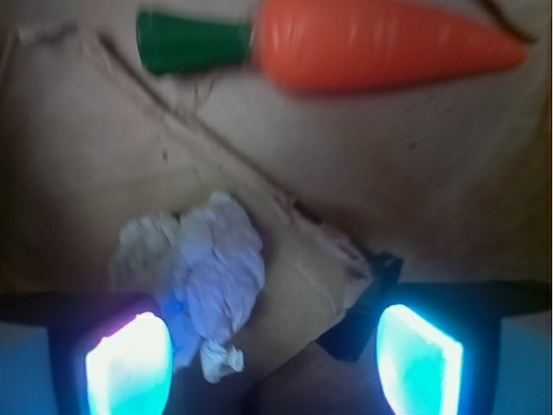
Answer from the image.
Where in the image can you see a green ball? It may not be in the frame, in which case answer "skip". skip
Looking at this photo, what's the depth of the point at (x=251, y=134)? Maybe 4.4 inches.
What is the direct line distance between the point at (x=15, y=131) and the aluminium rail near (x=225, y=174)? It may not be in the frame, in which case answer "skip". skip
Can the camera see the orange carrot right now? Yes.
